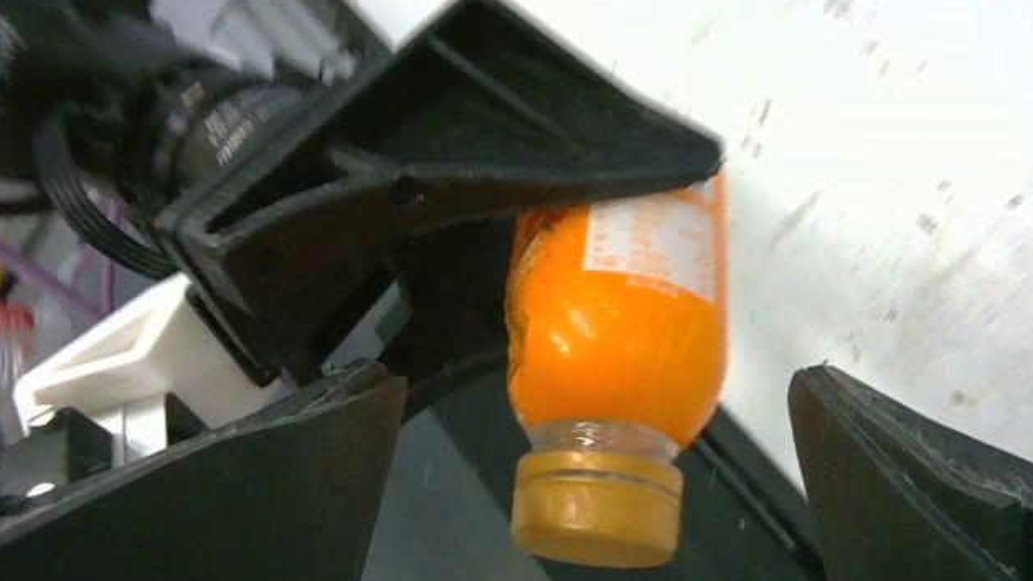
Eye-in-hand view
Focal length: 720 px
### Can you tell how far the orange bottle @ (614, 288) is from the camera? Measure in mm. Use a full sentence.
Seen from the camera, the orange bottle @ (614, 288) lies at a depth of 166 millimeters.

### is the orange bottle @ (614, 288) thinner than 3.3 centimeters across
no

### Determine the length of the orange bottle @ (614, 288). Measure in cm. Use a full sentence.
The true length of the orange bottle @ (614, 288), not its pixel size, is 8.6 centimeters.

